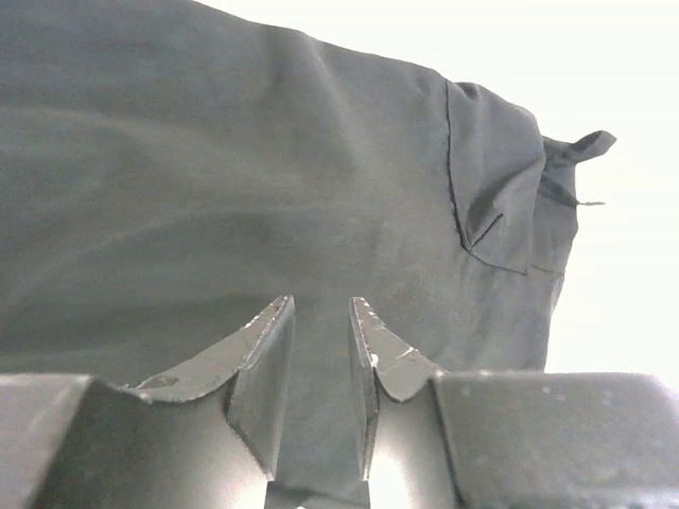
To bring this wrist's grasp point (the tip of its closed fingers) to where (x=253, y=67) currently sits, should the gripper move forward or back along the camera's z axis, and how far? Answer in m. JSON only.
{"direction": "forward", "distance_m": 0.060}

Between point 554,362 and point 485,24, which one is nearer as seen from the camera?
point 485,24

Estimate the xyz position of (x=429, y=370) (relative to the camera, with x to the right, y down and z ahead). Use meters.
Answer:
(0.017, 0.022, 0.081)

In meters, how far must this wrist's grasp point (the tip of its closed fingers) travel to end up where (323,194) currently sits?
0.071

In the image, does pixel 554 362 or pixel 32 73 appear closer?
pixel 32 73

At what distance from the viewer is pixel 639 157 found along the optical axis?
1.242 feet

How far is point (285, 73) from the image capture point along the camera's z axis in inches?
8.39

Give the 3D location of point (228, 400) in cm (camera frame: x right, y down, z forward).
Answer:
(-1.8, 2.2, 6.5)

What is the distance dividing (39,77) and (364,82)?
0.497ft

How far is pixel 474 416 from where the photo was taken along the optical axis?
3.2 centimetres

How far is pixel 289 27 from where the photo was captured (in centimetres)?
21.7

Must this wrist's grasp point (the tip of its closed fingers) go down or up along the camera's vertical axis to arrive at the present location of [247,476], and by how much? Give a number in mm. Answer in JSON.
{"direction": "down", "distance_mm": 25}

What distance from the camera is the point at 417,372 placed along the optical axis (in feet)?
0.258

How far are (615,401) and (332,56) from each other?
9.11 inches

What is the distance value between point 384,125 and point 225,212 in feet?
0.324

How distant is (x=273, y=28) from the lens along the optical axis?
212mm

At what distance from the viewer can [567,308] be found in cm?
36.7

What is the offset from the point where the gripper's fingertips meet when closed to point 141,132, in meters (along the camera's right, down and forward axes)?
(-0.083, -0.073, 0.032)

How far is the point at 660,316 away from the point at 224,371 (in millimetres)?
517

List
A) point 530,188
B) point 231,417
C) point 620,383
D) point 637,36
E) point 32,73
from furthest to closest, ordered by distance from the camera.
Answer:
point 637,36, point 530,188, point 32,73, point 231,417, point 620,383

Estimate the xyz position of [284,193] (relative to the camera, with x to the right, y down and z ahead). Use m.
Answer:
(-0.027, -0.032, 0.196)

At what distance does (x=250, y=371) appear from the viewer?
8.0cm

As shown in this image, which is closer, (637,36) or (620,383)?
(620,383)

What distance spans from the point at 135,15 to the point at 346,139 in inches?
4.39

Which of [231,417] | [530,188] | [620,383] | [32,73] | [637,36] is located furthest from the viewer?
[637,36]

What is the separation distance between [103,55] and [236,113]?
0.201 ft

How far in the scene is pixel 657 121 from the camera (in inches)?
15.00
